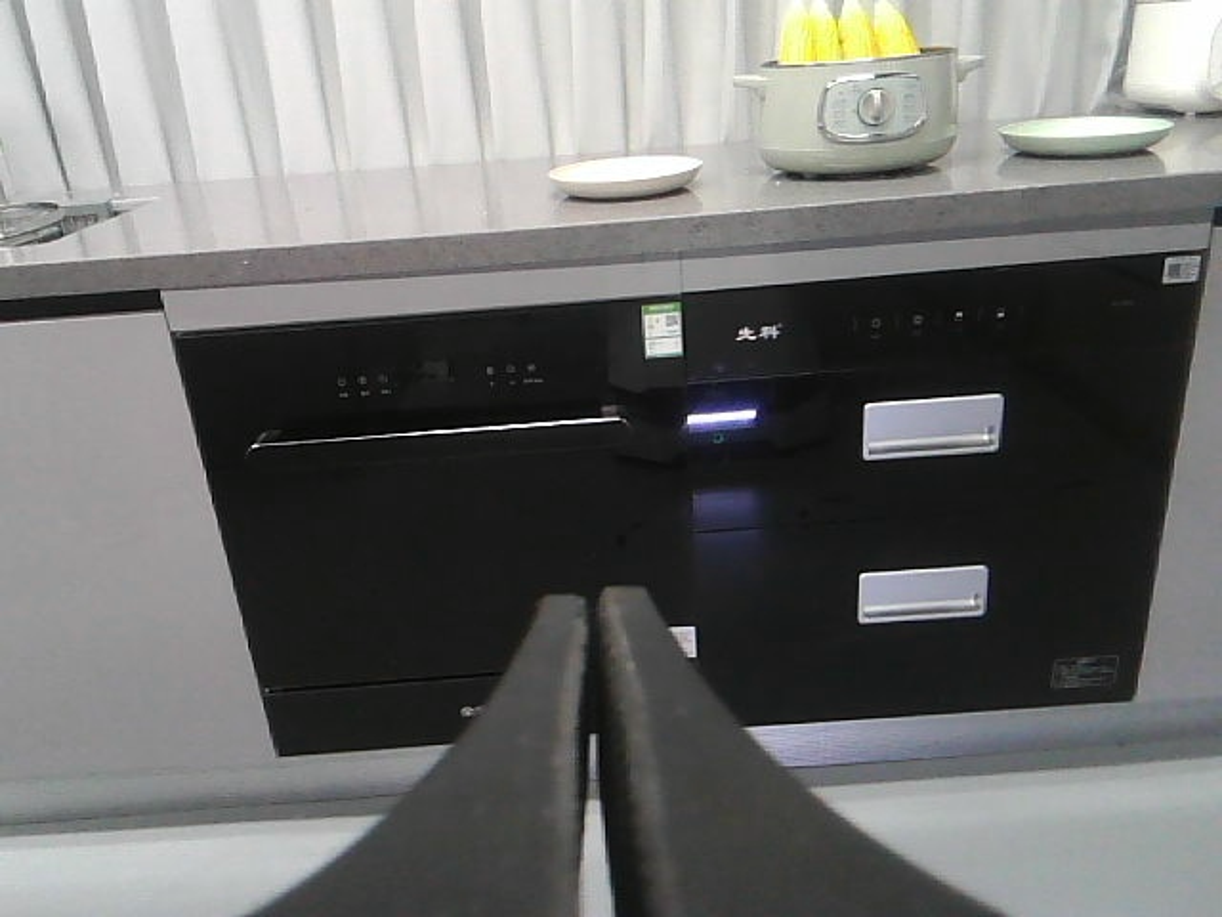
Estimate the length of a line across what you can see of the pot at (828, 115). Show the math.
Real span ~ 23.3 cm
Edge pixels: (758, 122), (956, 105)
Apparent span = sqrt((956 - 758)**2 + (122 - 105)**2) = 199 px
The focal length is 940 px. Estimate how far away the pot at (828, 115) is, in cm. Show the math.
Distance from the camera = focal length * real span / apparent span = 940 * 23.3 / 199 = 110.1 cm
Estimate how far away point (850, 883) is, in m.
0.06
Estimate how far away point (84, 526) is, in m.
1.15
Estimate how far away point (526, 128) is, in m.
1.66
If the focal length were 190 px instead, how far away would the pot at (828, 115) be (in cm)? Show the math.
Distance from the camera = focal length * real span / apparent span = 190 * 23.3 / 199 = 22.2 cm
